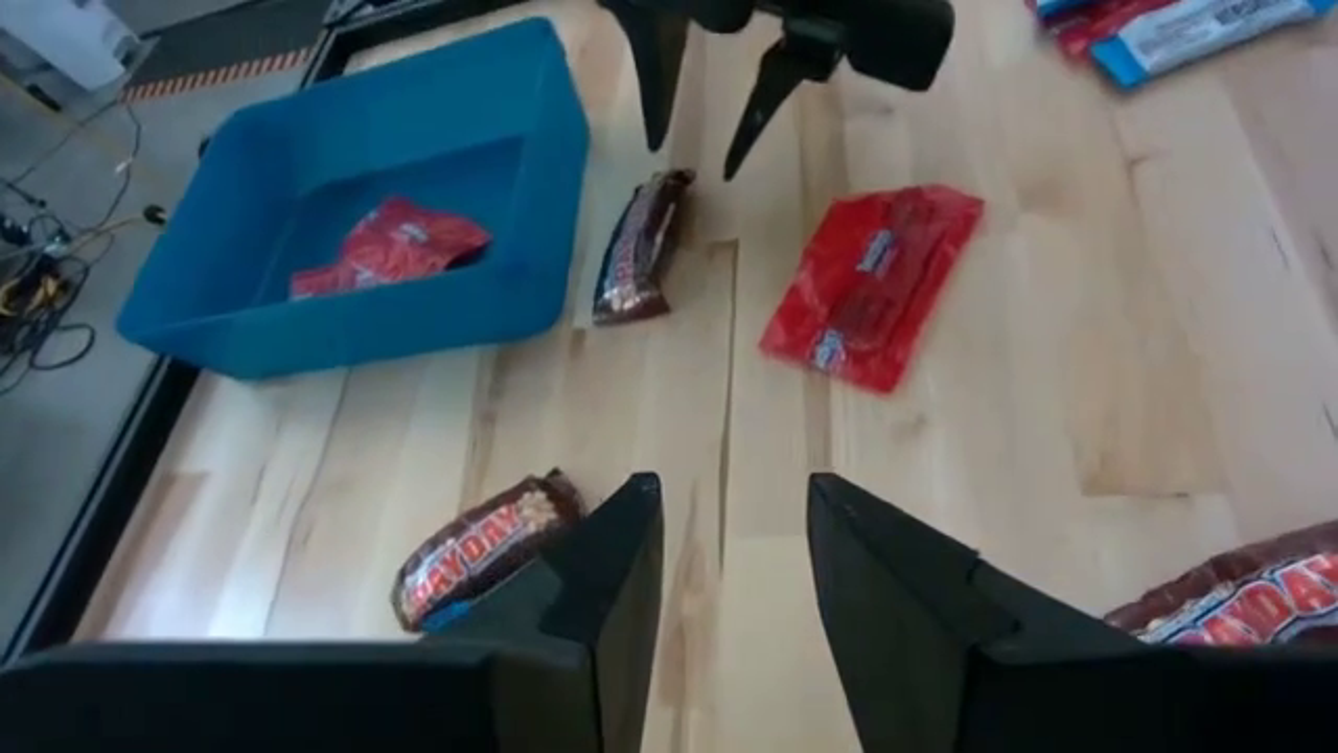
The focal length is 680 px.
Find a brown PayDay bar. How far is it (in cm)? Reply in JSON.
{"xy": [481, 549], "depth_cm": 27.8}
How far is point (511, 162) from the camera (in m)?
0.438
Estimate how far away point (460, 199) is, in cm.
43.8
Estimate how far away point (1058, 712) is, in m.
0.047
